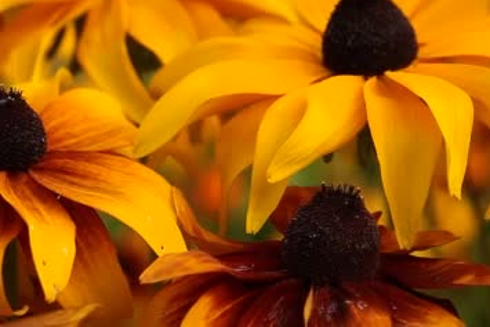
distance camera the golden yellow flower at [367, 86]
In cm, please.
Answer:
54.6 centimeters.
Let me know the depth of the orange-tinted petal at [116, 192]. In cm, please.
Answer:
51.5 centimeters.
What is the direct line distance between the yellow petal at [217, 88] and the golden yellow flower at [367, 86] in cm?
Answer:
3.1 centimeters.
If I'm looking through this camera, how far away is point [337, 225] in cm?
Answer:
50.1 centimeters.
how far point [191, 105] from the orange-tinted petal at [116, 192]
In cm, please.
Answer:
3.3 centimeters.
What is the Euclidean distance between point [337, 225] and point [287, 66] in cm?
Answer:
6.5 centimeters.
How far does the camera sit from the yellow petal at [217, 88] in cm?
Answer:
54.2 centimeters.
